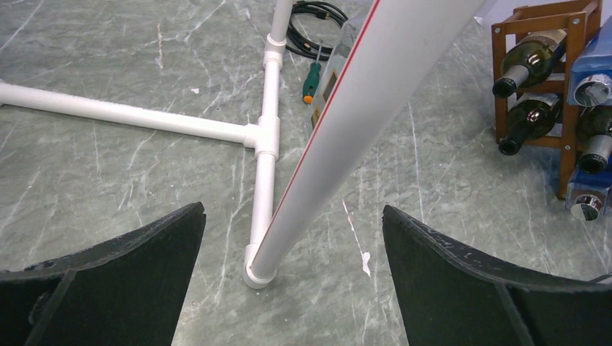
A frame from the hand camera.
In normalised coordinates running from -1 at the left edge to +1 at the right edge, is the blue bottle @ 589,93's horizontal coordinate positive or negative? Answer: Positive.
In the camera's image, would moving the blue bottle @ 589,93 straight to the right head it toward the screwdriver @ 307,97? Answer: No.
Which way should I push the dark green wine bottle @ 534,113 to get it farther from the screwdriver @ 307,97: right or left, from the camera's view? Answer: Right.
